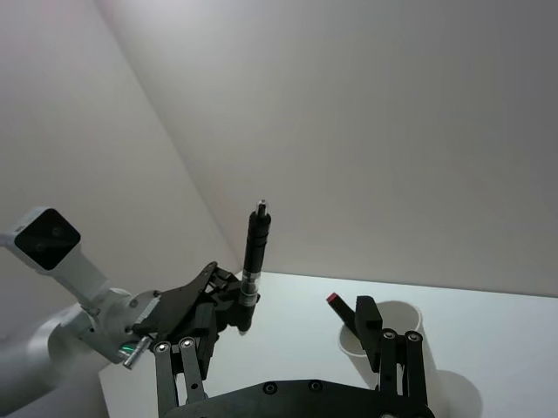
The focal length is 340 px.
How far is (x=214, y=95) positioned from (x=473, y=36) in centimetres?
50.6

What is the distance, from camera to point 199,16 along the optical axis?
62.9 cm

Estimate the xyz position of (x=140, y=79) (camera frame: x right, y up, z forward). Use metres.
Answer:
(-0.369, 0.354, 0.930)

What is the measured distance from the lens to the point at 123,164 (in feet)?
2.663

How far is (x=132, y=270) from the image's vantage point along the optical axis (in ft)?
2.701

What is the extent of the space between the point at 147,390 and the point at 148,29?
783 mm

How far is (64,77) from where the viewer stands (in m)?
0.723

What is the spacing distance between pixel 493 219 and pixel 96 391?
2.923 feet

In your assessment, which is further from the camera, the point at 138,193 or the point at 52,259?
the point at 138,193

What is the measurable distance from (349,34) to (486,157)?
234 mm

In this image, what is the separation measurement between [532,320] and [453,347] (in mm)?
95

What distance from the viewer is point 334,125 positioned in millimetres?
548

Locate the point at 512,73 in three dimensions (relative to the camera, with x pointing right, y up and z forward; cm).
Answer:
(23.8, 13.7, 34.3)

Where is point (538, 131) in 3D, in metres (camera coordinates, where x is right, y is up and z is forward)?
(0.270, 0.081, 0.351)

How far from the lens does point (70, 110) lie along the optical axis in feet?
2.398

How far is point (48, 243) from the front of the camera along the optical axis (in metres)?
0.282

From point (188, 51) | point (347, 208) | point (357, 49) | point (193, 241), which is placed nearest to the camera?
point (357, 49)

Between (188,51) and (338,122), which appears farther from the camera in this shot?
(188,51)

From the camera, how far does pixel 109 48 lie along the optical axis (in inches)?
31.05

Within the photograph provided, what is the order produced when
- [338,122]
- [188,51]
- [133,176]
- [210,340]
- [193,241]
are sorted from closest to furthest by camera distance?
1. [210,340]
2. [338,122]
3. [188,51]
4. [133,176]
5. [193,241]

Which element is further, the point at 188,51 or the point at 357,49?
the point at 188,51

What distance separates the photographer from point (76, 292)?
1.040ft

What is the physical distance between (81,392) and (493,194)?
2.986 ft
